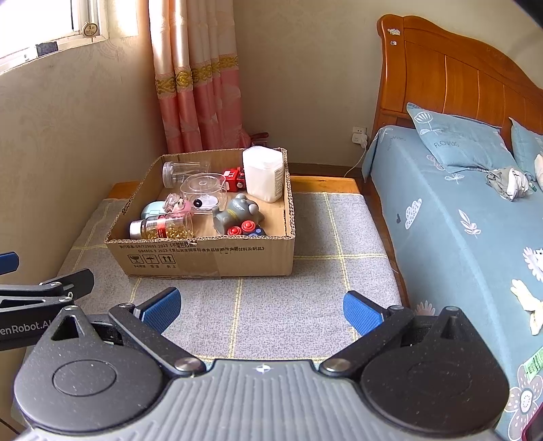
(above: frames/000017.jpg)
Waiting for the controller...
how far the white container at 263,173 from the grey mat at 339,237 around 16.0 cm
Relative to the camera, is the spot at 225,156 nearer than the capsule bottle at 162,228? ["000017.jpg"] no
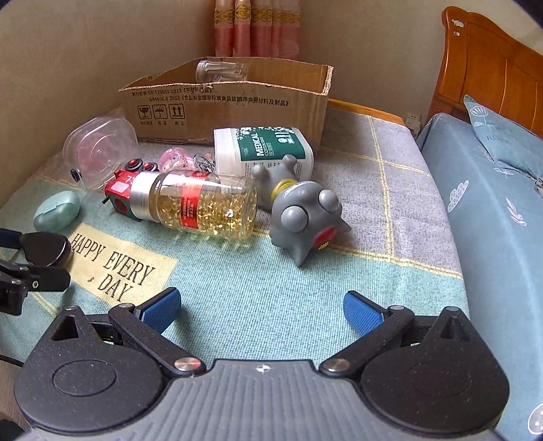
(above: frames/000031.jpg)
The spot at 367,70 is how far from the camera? around 103.1 cm
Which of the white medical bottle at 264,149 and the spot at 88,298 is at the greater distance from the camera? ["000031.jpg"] the white medical bottle at 264,149
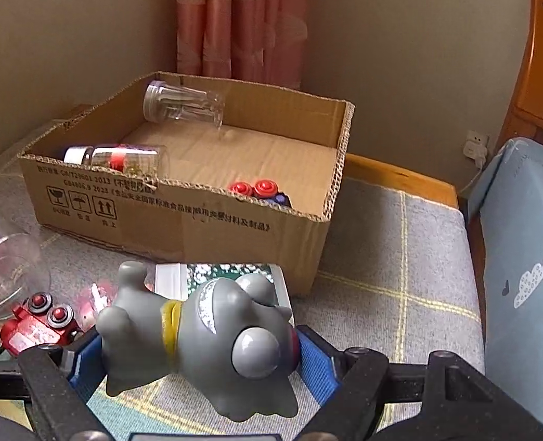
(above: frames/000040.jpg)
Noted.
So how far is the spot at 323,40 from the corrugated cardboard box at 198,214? around 118.7 cm
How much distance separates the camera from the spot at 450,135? around 129.1 cm
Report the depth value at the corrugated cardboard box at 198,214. around 25.7 cm
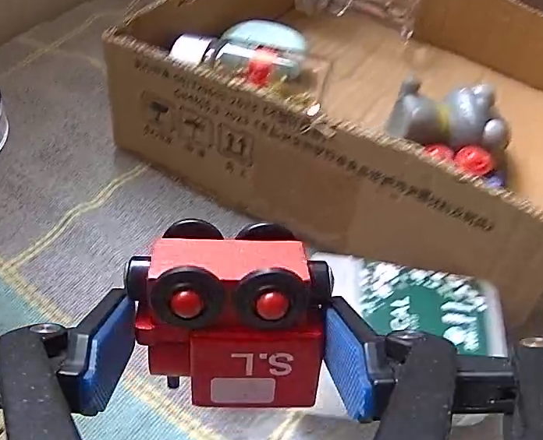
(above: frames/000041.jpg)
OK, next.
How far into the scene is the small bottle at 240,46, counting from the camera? around 31.6 cm
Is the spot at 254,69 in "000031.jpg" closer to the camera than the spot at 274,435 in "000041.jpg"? no
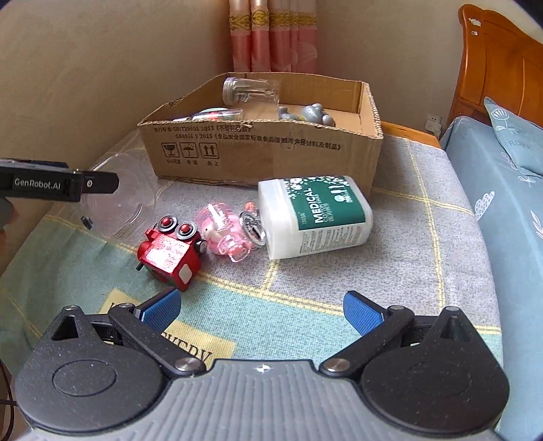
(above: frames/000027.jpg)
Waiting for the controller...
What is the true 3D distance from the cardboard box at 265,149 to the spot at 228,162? around 4.2 cm
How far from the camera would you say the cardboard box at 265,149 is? around 22.5 cm
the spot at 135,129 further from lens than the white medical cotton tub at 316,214 yes
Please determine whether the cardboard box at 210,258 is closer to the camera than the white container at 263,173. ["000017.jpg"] yes
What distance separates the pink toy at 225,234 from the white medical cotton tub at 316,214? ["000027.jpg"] around 6.9 cm
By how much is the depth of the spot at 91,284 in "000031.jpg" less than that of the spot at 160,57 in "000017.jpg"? 37.5 cm
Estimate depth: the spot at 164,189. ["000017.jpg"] around 47.0 cm
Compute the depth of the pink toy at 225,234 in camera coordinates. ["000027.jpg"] around 19.1 cm
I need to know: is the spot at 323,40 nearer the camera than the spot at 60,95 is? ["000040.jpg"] no
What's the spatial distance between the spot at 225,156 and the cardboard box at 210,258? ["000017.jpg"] around 24.2 cm
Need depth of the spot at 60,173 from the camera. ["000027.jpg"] around 12.1 cm
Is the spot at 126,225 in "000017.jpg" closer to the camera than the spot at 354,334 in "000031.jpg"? no
